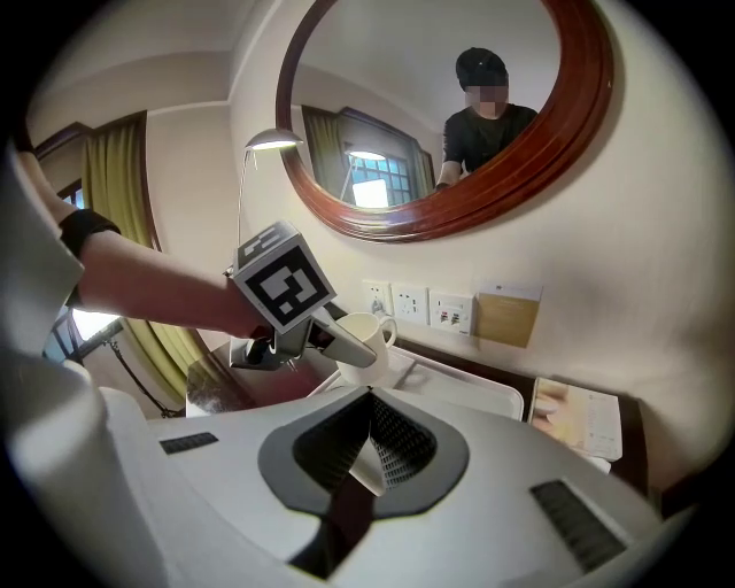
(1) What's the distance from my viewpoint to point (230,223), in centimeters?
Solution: About 88 cm
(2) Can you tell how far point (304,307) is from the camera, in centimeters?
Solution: About 14 cm
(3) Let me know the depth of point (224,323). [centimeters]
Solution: About 13 cm
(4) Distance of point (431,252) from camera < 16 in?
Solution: Yes
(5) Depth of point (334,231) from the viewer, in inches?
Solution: About 18 in
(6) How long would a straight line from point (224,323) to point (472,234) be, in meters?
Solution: About 0.34 m
